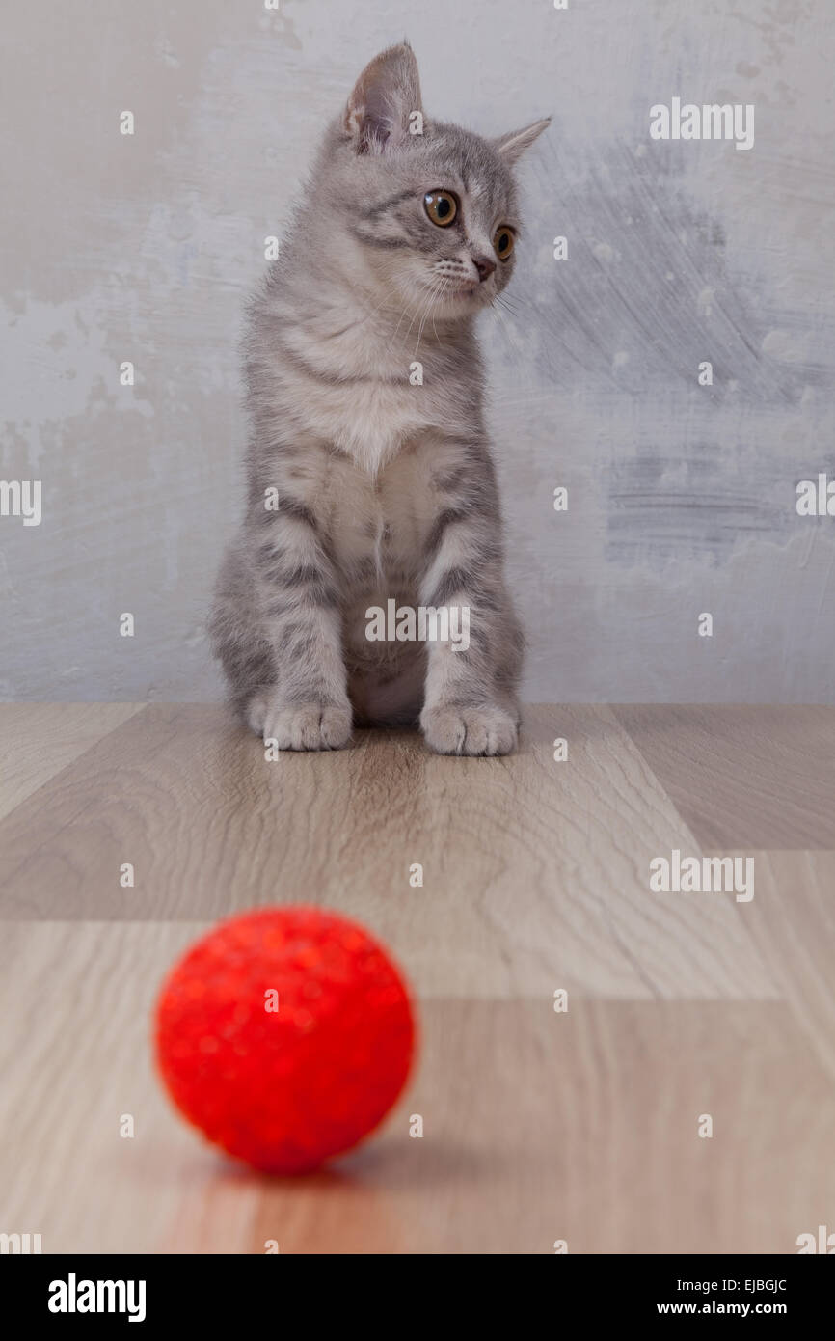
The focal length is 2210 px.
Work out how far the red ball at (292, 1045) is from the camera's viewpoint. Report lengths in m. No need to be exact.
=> 0.42 m
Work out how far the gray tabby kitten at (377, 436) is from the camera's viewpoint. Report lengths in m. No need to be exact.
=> 0.70 m
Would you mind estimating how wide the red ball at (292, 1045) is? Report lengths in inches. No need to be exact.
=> 2 in
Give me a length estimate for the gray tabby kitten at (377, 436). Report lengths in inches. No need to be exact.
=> 9 in
